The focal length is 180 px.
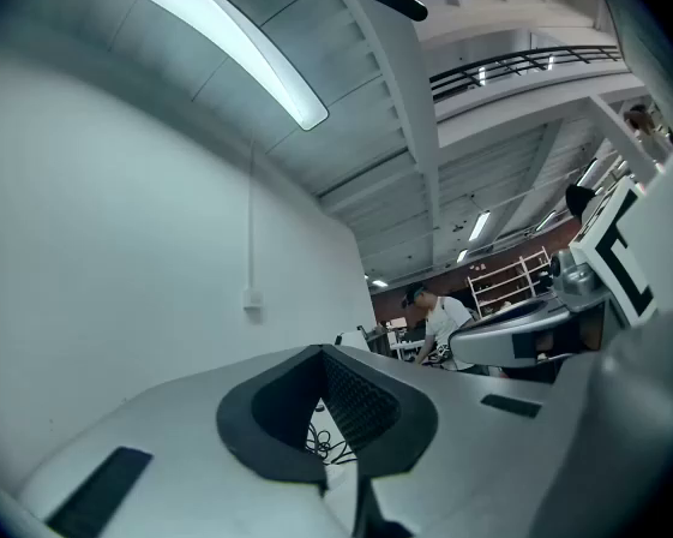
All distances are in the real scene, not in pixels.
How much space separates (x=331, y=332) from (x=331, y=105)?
67.57 inches

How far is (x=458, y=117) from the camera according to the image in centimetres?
123.9

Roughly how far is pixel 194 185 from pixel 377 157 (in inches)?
62.50

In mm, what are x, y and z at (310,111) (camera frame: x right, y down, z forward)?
(-125, -863, 777)

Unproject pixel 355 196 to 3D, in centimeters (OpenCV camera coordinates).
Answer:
(21.1, -76.0, 181.5)

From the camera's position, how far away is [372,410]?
0.069 metres

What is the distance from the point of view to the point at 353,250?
2.497 meters

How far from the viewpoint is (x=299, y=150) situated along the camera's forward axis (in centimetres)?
135.6

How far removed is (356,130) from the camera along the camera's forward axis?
50.26 inches

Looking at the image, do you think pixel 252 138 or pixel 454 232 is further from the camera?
pixel 454 232

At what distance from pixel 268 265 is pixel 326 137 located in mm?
1172

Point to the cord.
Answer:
(318,437)

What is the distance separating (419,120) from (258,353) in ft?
6.044

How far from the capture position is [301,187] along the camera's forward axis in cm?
169.0

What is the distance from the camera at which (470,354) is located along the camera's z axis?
12.5 centimetres

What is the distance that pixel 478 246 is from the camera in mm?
4001

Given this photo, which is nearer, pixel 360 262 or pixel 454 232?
pixel 360 262
